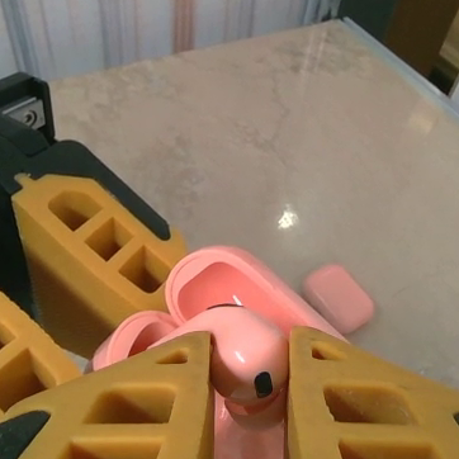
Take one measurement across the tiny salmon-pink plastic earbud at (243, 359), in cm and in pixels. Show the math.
Physical span ≈ 2.0 cm
Opposite edges: (196, 316), (279, 392)
Span in the image = √((279 - 196)² + (392 - 316)²) = 113 px
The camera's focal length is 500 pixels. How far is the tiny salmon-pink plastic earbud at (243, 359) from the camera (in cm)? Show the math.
Distance from the camera = focal length · physical span / span in the image = 500 · 2.0 / 113 = 8.8 cm
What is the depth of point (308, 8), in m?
0.838
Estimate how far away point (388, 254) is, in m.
0.487
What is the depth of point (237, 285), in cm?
10.8
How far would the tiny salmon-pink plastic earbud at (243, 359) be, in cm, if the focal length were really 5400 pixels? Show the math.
Distance from the camera = focal length · physical span / span in the image = 5400 · 2.0 / 113 = 95.6 cm
